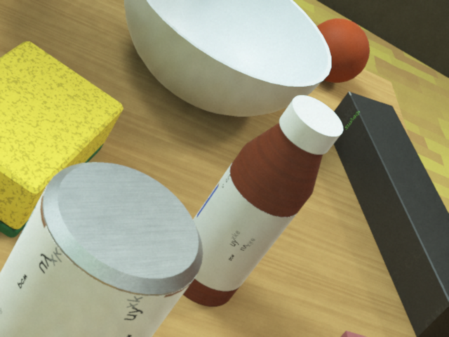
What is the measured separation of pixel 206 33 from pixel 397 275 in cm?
25.2

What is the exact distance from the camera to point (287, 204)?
45.1 centimetres

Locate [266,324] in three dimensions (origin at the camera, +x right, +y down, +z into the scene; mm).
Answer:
(25, 92, 512)

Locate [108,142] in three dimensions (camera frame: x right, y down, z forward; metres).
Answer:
(-0.075, -0.017, 0.562)

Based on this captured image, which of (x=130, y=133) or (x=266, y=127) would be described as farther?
(x=266, y=127)

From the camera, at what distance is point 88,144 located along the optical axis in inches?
19.46

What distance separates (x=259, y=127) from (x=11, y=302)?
14.38 inches

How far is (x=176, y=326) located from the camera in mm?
475

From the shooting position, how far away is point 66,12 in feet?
2.138

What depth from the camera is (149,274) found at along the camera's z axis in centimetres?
31.2

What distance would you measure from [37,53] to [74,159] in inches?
3.31

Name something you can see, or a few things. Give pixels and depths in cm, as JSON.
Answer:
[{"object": "bottle", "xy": [260, 198], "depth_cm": 44.9}, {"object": "ball", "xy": [344, 48], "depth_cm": 74.5}]

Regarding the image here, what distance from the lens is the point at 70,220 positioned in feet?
1.024

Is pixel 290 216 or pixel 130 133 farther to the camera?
pixel 130 133

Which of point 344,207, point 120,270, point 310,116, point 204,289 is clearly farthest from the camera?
point 344,207

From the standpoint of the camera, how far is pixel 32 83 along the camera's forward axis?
50.3 centimetres

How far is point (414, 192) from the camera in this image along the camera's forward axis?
2.088ft

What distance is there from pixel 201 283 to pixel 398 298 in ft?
0.570
